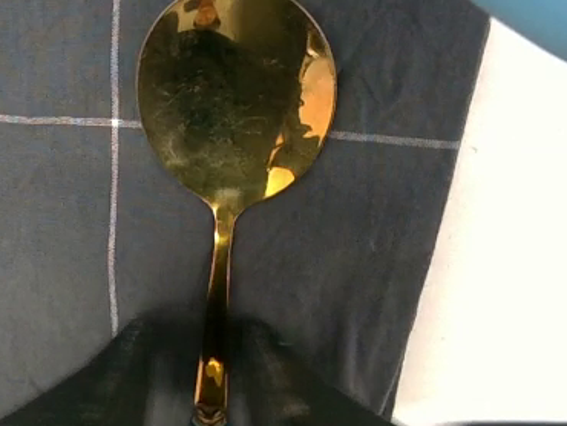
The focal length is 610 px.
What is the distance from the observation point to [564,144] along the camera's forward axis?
0.441 feet

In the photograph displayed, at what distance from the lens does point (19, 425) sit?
0.077m

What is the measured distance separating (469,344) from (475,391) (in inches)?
0.54

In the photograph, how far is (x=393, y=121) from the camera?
0.129 meters

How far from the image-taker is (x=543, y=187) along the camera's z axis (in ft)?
0.450

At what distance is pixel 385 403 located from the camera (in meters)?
0.152

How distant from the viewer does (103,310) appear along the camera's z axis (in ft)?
0.461

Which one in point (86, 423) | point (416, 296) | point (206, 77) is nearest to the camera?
point (86, 423)

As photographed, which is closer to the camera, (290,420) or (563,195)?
(290,420)

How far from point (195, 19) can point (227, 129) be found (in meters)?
0.022

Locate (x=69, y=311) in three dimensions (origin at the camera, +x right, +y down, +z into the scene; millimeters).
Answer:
(-52, 24, 140)

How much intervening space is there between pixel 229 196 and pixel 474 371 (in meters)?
0.075

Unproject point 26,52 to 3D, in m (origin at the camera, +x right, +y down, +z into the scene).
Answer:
(-0.054, -0.034, 0.122)

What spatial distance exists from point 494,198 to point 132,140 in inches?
3.11

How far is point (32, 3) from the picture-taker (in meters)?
0.119

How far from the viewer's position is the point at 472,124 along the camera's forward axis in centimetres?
13.2

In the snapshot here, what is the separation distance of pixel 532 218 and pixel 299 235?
0.165 feet

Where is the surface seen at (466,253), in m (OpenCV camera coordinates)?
(0.040, 0.009, 0.142)

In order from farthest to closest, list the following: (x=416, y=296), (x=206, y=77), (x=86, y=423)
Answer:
(x=416, y=296) → (x=206, y=77) → (x=86, y=423)

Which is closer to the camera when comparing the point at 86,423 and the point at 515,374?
the point at 86,423

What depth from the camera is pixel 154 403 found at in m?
0.149

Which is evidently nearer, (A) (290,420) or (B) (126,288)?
(A) (290,420)

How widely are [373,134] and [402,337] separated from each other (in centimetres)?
4.9
